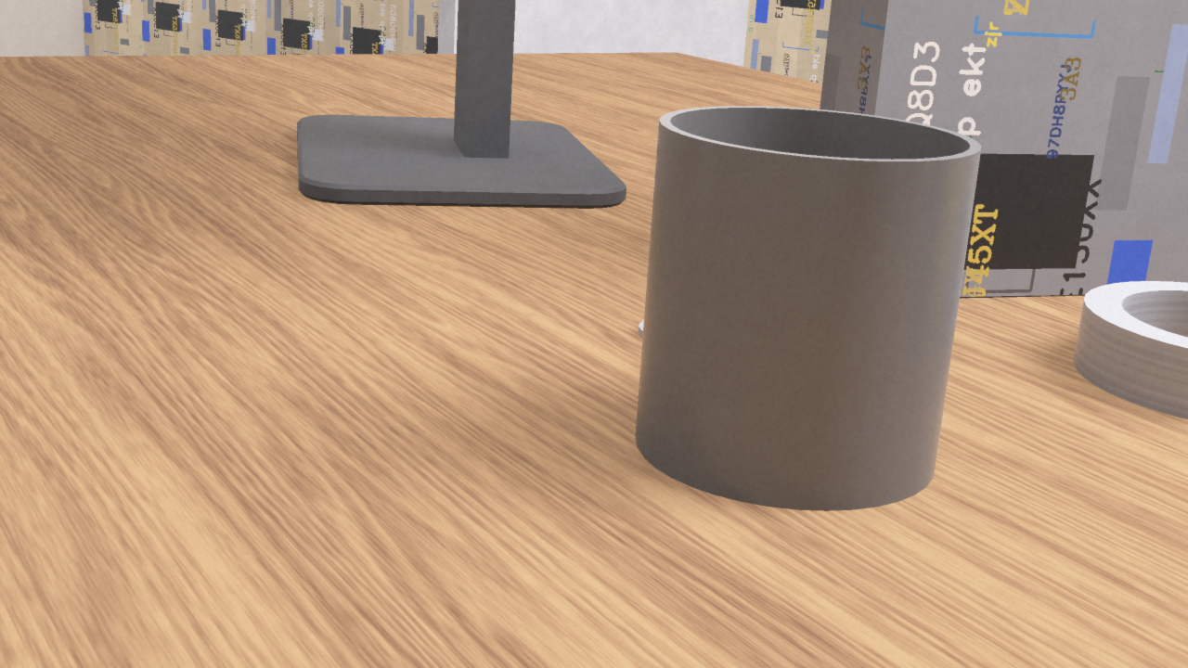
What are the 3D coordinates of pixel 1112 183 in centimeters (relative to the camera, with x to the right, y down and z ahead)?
(22.2, -6.4, 60.7)

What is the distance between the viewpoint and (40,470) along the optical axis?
37.7 cm

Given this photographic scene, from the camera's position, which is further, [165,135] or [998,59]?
[165,135]

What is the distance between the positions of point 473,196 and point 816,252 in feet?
1.23

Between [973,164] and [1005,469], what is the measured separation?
0.10m

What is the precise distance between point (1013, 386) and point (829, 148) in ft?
0.39

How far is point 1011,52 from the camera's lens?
575 mm

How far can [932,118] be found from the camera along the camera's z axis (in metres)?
0.57

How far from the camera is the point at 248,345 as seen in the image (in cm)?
48.6

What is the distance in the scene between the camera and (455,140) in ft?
2.73

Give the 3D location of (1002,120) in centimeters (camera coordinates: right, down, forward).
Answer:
(16.8, -8.8, 58.3)

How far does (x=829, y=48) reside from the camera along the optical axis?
605 mm

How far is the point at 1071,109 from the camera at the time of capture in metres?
0.59

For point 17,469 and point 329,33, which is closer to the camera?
point 17,469

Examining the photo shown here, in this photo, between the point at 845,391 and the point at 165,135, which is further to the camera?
the point at 165,135

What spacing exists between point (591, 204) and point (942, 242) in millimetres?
368

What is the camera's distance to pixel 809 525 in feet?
1.23

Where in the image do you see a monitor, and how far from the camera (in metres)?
(462, 153), 0.797 metres
